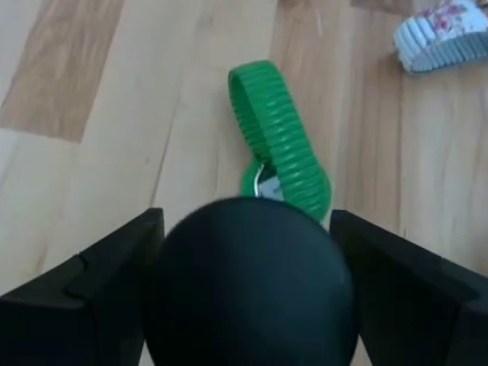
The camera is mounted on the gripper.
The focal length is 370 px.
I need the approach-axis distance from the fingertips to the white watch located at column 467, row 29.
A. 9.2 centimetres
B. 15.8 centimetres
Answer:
A. 9.2 centimetres
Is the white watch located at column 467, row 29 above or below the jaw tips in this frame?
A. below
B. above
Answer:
B. above
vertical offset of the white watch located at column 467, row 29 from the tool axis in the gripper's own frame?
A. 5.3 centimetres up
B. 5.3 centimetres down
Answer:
A. 5.3 centimetres up
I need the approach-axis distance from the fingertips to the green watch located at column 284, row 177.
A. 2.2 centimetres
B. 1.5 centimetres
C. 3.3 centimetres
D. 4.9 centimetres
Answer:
D. 4.9 centimetres
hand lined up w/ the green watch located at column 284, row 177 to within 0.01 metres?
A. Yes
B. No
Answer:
B. No
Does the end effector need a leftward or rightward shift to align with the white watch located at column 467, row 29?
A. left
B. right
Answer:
B. right
